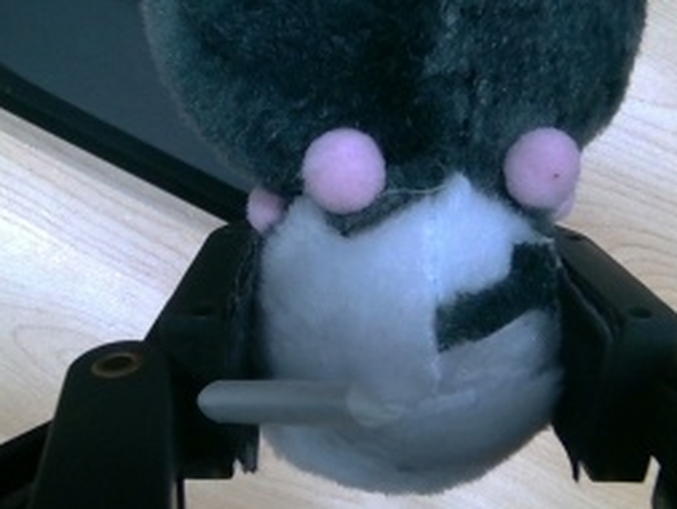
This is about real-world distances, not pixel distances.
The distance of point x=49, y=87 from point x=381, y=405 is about 23 cm.
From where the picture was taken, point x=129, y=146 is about 25 cm away.
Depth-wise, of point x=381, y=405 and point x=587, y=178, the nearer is point x=381, y=405.
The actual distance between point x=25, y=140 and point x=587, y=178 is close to 24 cm.
